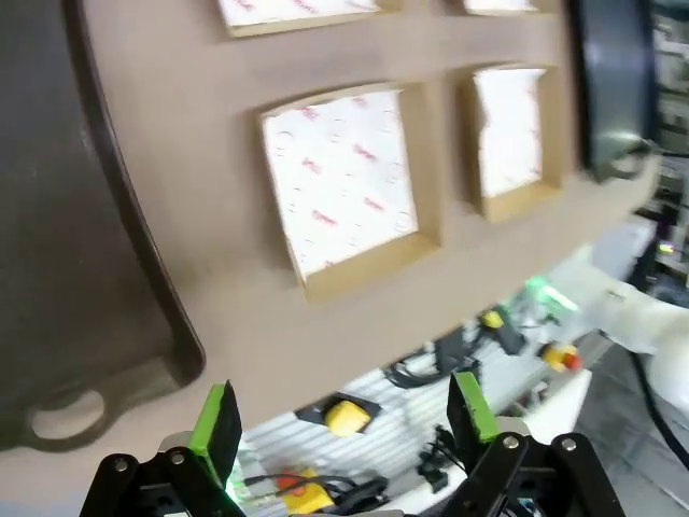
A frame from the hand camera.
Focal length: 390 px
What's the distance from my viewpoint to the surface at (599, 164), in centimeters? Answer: 43.5 cm.
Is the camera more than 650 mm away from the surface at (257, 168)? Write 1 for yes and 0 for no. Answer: 0
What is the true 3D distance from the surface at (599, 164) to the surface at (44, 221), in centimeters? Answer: 59.9 cm.
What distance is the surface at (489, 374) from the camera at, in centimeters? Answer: 77.9 cm.
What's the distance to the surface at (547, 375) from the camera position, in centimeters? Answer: 92.4 cm.
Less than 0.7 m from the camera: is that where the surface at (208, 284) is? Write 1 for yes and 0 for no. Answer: 1
